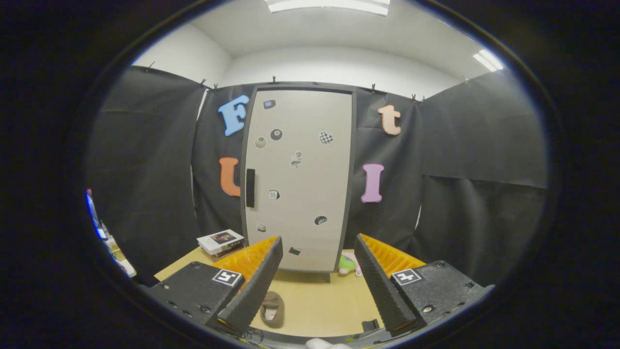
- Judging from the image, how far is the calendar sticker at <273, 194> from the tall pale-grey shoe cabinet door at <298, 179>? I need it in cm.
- 9.1cm.
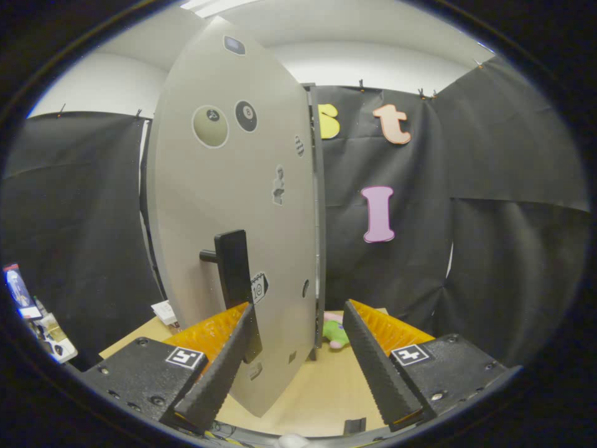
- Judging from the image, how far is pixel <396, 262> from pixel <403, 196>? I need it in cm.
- 33.8cm.
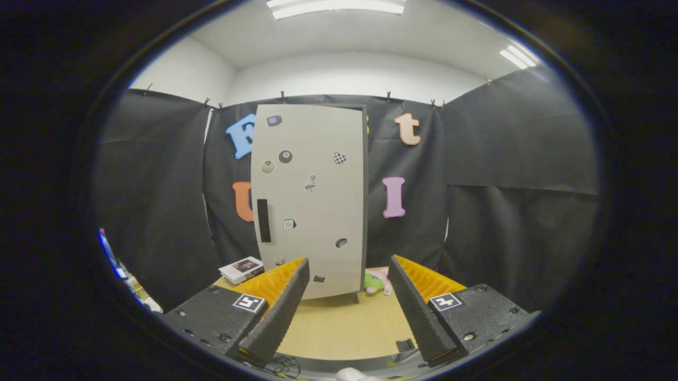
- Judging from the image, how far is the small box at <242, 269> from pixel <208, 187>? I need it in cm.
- 66.8cm.
